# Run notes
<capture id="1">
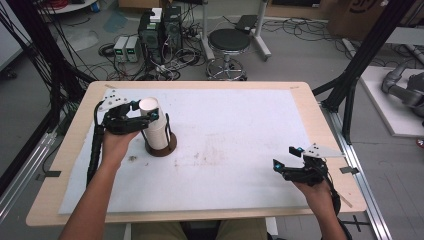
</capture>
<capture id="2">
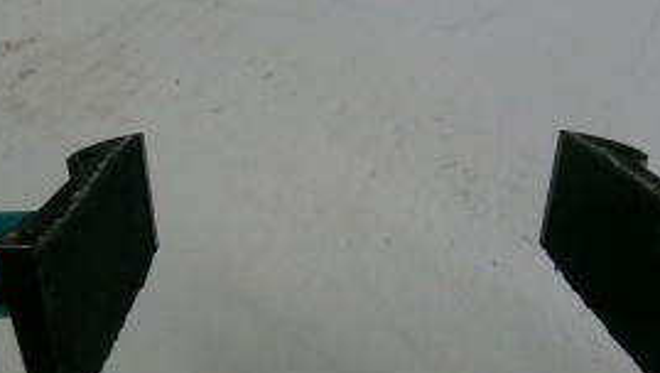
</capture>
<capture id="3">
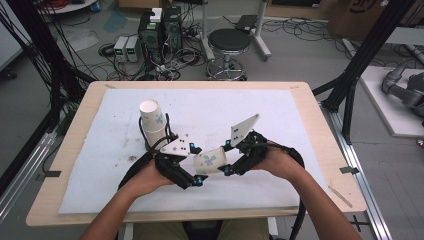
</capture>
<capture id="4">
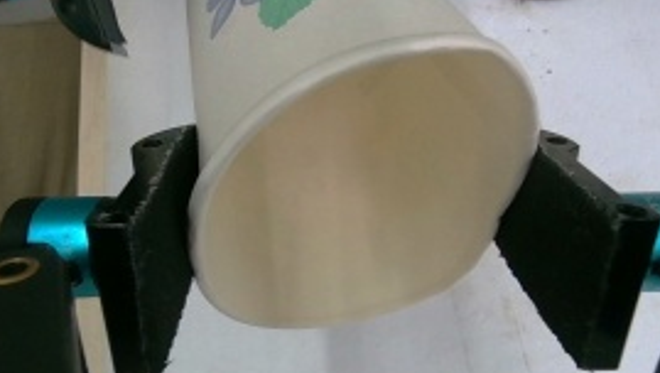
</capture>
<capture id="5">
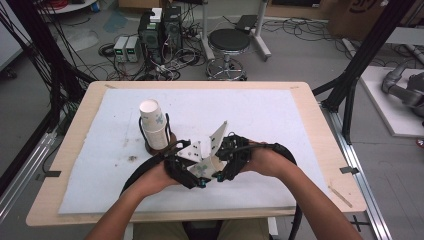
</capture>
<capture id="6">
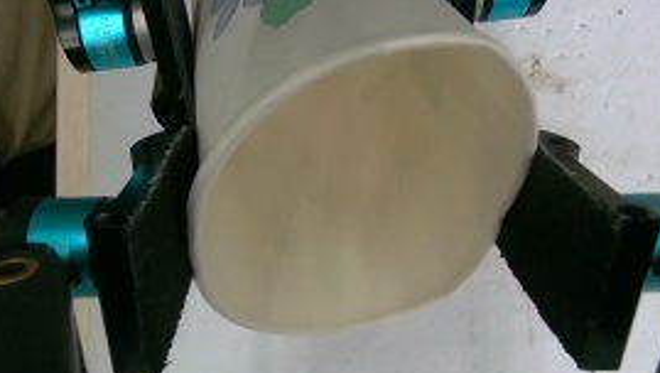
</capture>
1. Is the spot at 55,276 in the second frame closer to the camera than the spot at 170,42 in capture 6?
yes
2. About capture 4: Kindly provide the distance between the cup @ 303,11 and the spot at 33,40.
36.3 centimetres
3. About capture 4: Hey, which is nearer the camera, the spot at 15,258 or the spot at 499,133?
the spot at 15,258
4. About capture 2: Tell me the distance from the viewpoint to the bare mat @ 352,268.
18.7 centimetres
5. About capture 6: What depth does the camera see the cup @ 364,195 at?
11.5 centimetres
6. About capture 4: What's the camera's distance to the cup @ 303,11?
7.9 centimetres
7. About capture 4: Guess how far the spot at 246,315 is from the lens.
10.0 centimetres
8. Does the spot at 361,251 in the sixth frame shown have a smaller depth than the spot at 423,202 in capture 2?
yes
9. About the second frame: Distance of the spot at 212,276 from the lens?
18.6 centimetres
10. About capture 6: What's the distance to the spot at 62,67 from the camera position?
19.8 centimetres
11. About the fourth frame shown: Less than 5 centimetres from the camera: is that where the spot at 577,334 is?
no
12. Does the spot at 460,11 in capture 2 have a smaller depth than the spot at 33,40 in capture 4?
yes
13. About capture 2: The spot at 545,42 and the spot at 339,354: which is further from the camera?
the spot at 545,42
